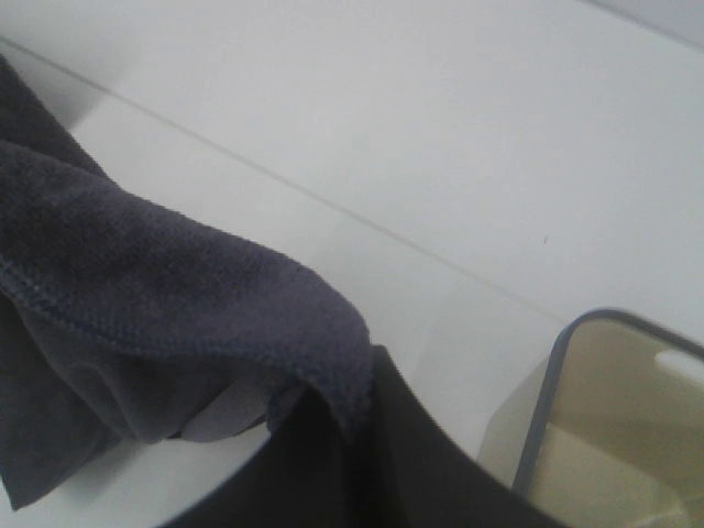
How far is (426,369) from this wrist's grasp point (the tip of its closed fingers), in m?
0.479

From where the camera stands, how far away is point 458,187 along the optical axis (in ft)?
2.278

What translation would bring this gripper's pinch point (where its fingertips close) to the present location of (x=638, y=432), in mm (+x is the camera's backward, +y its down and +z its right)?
(-393, 142, 264)

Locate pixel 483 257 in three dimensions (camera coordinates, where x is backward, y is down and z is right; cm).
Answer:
(-65.0, 1.5, 15.5)

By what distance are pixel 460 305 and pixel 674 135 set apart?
41.1 centimetres

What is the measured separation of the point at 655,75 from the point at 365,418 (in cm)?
88.7

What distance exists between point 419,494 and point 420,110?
71.7 centimetres

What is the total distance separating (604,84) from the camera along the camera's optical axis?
0.795 m

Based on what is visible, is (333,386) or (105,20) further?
(105,20)

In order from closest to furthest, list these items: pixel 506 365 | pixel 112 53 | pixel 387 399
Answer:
pixel 387 399 < pixel 506 365 < pixel 112 53

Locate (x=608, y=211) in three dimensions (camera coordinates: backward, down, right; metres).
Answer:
(-0.696, -0.042, 0.323)

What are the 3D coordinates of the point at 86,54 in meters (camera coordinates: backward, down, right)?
(-0.721, -0.247, -0.344)

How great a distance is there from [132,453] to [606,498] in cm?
45.6

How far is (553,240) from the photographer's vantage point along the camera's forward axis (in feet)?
2.196

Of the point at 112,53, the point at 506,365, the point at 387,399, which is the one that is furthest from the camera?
the point at 112,53

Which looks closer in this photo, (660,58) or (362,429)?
(362,429)

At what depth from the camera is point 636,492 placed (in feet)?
1.809

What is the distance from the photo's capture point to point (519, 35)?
0.827 metres

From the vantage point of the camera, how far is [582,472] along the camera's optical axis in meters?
0.554

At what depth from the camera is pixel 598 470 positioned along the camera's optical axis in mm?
557

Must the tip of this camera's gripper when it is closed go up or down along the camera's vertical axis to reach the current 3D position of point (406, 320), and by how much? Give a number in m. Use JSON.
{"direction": "down", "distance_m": 0.052}

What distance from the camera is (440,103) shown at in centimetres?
75.6

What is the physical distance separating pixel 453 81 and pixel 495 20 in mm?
149

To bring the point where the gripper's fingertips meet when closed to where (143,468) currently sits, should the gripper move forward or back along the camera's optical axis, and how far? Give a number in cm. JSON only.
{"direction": "forward", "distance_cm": 38.6}

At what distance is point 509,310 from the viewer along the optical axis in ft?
2.049

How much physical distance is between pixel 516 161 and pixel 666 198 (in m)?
0.195

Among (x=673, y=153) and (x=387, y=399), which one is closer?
(x=387, y=399)
